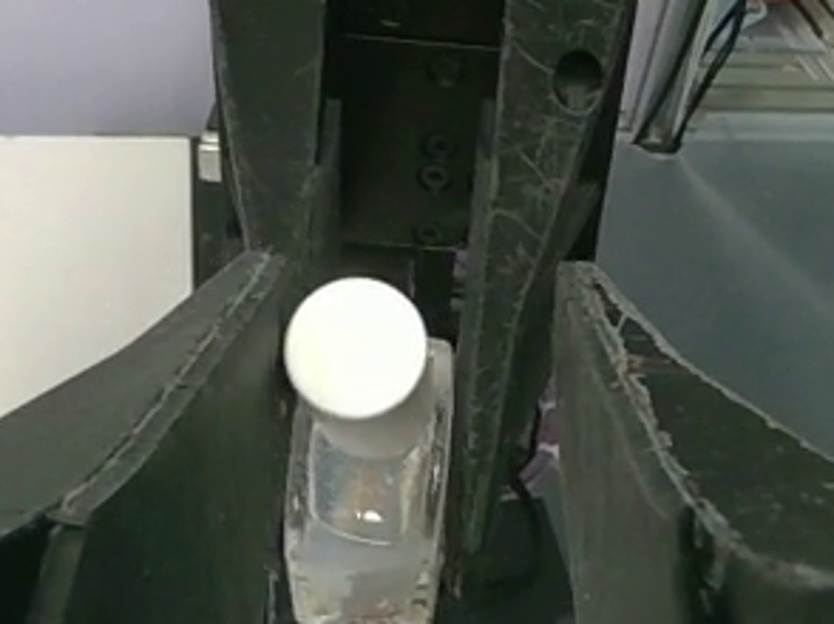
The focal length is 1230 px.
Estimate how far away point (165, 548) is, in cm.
8.7
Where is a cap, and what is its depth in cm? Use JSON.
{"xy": [358, 350], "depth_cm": 13.5}
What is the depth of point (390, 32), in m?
0.216
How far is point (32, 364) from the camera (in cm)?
63.4
